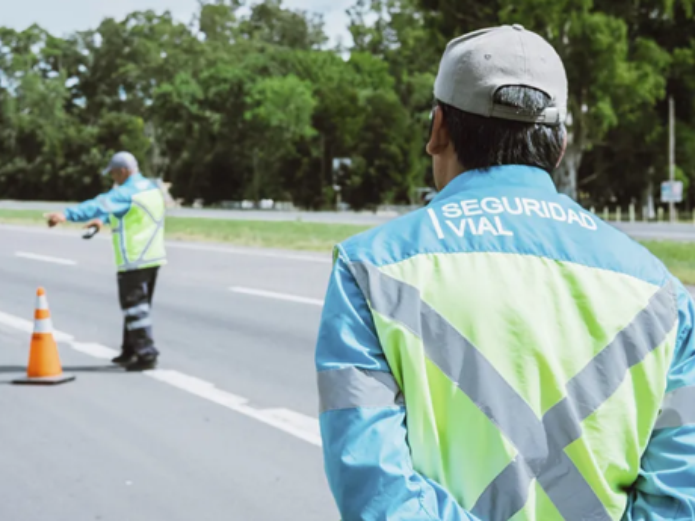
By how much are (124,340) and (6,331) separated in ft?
9.98

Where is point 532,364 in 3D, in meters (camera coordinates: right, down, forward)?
(0.29, 0.17, 1.81)

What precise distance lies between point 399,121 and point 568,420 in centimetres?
6802

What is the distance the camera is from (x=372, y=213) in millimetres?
58651

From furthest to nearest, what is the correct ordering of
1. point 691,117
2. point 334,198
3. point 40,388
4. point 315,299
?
point 334,198, point 691,117, point 315,299, point 40,388

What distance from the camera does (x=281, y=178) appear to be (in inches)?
2955

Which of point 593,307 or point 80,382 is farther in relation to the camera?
point 80,382

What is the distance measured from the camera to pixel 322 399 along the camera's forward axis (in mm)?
1805

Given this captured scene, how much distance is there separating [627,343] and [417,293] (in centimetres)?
37

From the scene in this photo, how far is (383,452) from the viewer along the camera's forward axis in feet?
5.66

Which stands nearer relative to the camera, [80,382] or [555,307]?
[555,307]

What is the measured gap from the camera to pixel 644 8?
50113mm

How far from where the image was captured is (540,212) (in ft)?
6.24

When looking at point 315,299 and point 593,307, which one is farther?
point 315,299

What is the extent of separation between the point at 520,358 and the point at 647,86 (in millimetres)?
45141

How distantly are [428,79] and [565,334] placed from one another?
234 feet

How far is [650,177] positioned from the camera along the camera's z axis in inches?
2062

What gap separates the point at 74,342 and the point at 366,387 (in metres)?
9.94

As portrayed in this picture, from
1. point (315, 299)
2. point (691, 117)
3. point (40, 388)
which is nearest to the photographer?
point (40, 388)

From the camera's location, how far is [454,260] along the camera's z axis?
1.83 meters

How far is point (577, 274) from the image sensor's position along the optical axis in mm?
1864

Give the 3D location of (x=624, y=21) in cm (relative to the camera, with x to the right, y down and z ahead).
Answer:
(1150, -992, 4745)

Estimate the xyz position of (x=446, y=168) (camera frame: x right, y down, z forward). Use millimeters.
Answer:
(174, -162, 1995)
